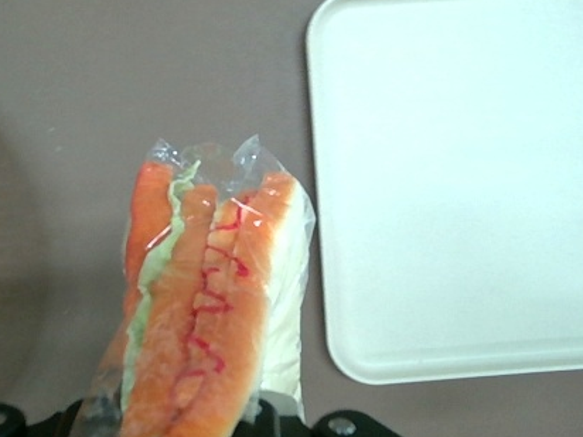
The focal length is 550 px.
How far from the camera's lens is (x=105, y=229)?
14.59 inches

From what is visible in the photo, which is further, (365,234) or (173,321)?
(365,234)

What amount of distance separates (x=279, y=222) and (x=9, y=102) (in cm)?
29.3

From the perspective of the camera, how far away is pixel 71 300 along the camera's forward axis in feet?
1.223

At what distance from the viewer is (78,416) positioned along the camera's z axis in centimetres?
11.4

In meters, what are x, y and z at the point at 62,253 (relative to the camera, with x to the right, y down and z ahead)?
(-0.159, 0.025, 0.369)

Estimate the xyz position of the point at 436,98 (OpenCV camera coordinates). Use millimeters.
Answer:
(97, -82, 379)

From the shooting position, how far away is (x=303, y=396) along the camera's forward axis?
39.5 centimetres

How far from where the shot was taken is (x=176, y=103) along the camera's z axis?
367mm

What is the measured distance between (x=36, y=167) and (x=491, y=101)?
0.315 meters

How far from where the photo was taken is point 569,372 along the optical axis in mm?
409

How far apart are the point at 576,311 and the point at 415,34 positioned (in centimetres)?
22.1

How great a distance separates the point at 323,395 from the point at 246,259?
0.287m

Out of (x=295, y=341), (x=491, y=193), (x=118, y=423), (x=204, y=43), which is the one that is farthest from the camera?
(x=491, y=193)

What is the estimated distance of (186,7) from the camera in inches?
14.21

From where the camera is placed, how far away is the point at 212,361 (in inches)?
4.42

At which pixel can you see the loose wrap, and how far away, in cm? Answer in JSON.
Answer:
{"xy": [205, 160], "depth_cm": 18.0}

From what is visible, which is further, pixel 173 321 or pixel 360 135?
pixel 360 135
